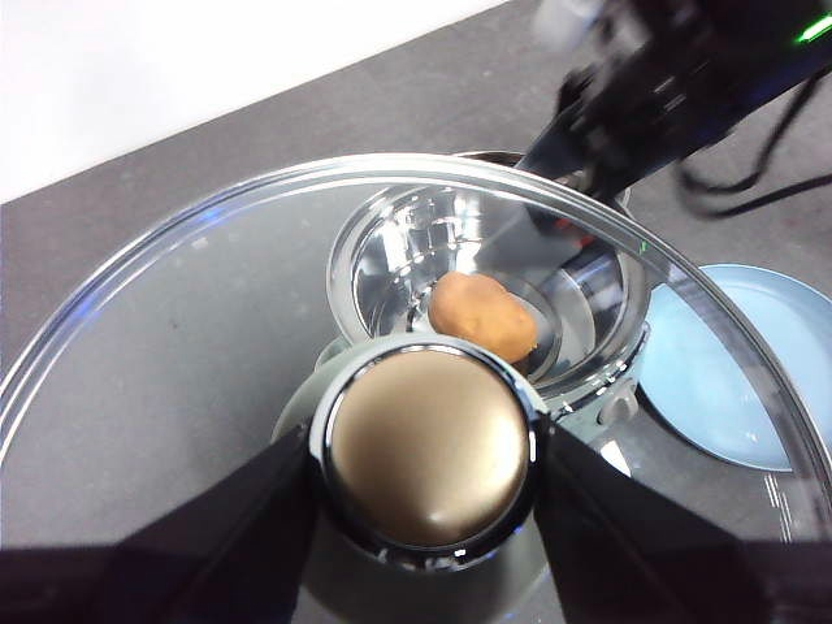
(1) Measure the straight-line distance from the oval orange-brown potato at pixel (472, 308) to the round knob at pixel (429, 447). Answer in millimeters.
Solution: Just about 364 millimeters.
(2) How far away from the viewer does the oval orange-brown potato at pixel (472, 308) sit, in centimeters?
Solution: 46.6 centimeters or so.
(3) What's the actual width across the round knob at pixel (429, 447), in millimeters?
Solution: I'd estimate 36 millimeters.
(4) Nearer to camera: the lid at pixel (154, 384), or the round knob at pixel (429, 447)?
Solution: That's the round knob.
